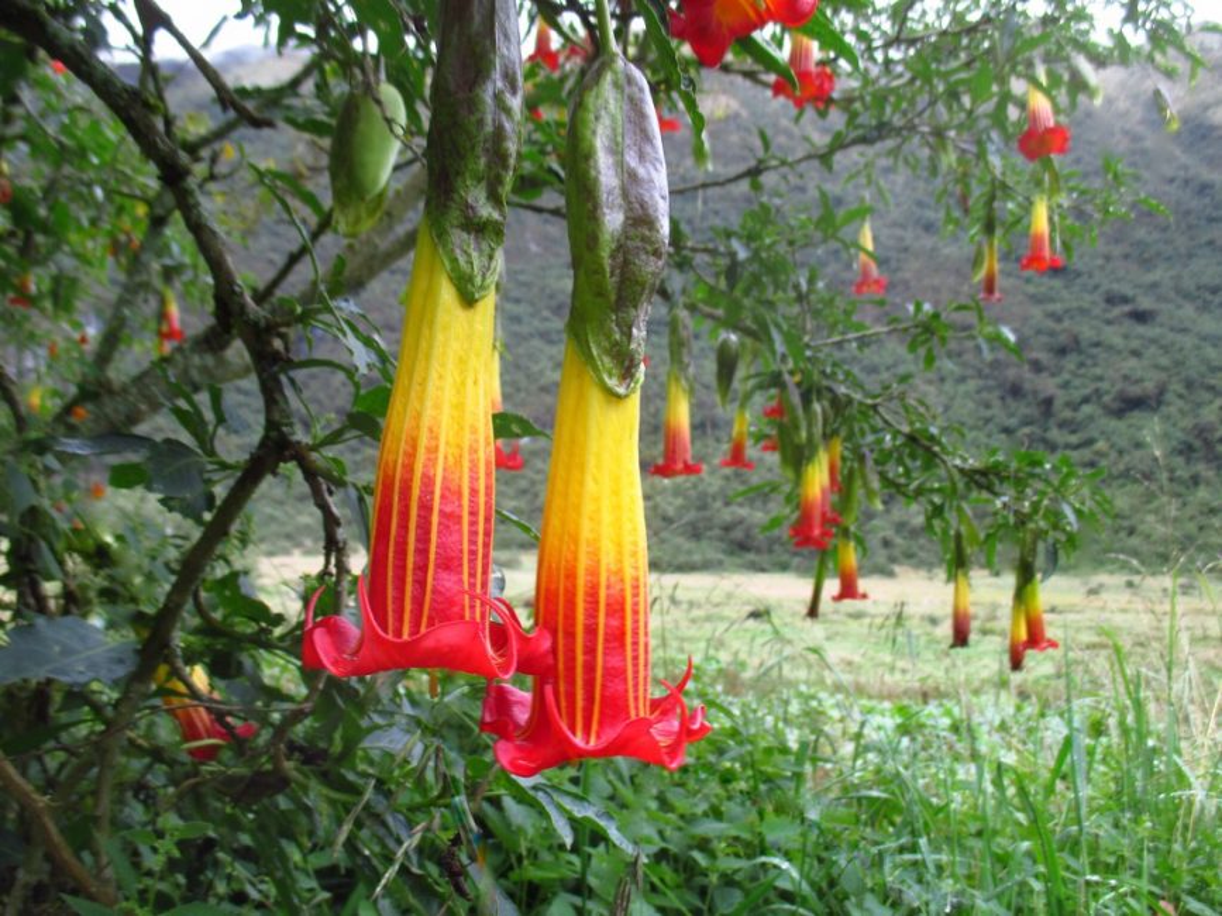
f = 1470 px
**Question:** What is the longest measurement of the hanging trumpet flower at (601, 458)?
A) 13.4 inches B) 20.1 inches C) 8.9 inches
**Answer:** C

